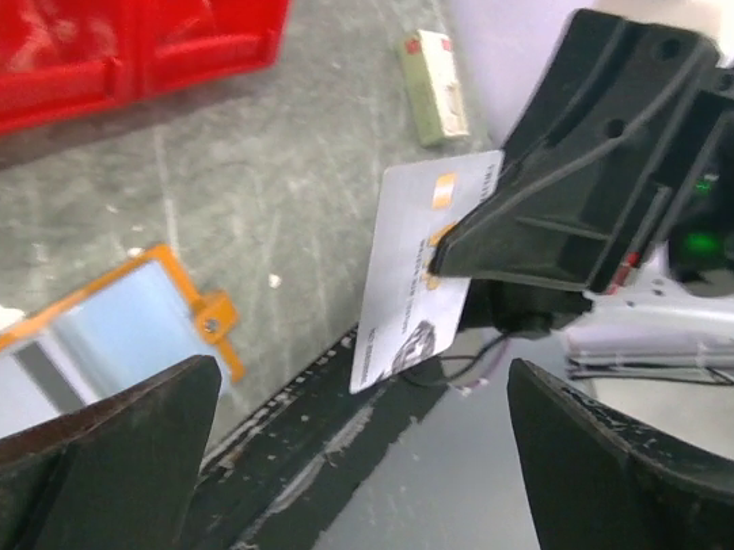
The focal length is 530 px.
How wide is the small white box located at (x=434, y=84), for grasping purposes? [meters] 0.058 m.
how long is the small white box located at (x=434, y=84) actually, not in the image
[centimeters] 11.3 cm.
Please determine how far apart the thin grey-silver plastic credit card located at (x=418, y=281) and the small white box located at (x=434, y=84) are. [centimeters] 42.7 cm.
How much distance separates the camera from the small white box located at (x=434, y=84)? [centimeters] 54.7 cm.
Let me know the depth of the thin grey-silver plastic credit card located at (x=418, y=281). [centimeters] 18.3 cm.
